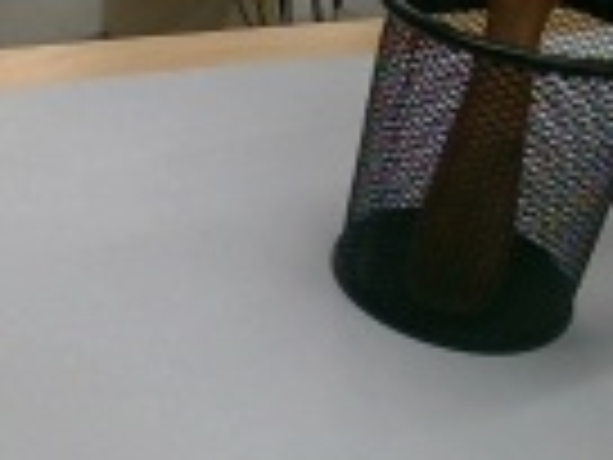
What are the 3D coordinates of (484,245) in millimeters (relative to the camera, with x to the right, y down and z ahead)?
(52, 5, 305)

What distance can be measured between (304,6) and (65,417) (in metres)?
1.594

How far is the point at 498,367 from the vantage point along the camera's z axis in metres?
0.311

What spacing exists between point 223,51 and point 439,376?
0.291 m

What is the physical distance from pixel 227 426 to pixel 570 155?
12.3 centimetres

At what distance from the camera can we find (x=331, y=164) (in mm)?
419

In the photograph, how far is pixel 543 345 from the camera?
32.7 centimetres

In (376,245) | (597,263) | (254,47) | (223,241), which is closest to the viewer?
(376,245)

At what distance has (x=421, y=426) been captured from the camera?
0.913 ft

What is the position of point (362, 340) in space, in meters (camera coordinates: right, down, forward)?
(0.017, 0.035, 0.310)

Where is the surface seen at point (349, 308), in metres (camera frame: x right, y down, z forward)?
(0.013, 0.026, 0.324)

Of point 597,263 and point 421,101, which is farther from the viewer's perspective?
point 597,263

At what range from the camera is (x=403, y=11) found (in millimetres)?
287

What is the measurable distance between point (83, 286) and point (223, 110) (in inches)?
6.43

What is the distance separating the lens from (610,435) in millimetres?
292

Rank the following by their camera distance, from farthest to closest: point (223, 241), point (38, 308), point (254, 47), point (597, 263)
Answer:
point (254, 47), point (597, 263), point (223, 241), point (38, 308)

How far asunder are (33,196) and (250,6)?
1.425 meters

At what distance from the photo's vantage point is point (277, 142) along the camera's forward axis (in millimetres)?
427

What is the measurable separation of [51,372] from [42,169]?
12.6 cm

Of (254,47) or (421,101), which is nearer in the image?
(421,101)

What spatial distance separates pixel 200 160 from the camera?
0.400 metres

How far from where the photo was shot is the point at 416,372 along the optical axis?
11.85 inches

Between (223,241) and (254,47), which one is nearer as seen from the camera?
(223,241)
